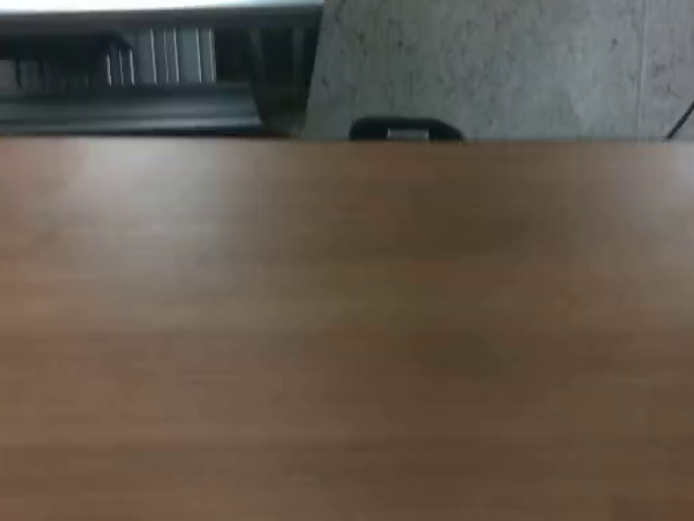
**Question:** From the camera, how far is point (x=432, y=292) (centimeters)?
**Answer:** 56.7 centimeters

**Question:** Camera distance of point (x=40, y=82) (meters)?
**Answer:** 1.107 meters

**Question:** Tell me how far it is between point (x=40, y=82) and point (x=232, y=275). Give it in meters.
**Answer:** 0.691 meters

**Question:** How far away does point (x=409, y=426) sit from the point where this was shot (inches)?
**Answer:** 22.5 inches

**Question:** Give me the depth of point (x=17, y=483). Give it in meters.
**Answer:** 0.552 meters

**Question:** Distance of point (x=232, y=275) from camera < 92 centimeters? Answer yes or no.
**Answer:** yes

